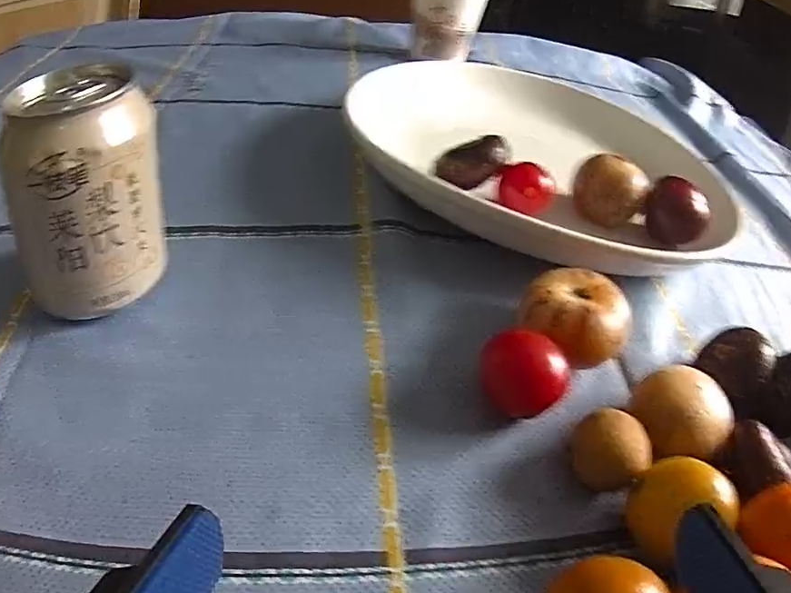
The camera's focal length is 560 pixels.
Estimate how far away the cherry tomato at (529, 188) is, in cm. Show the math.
True size ~ 2.9 cm
Endpoints: (499, 176), (552, 197)
Size in the image = sqrt((552 - 499)**2 + (197 - 176)**2) = 57 px
Depth = focal length * true size / size in the image = 560 * 2.9 / 57 = 28.5 cm
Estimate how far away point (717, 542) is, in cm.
9.1
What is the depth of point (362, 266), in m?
0.247
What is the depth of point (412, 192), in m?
0.255
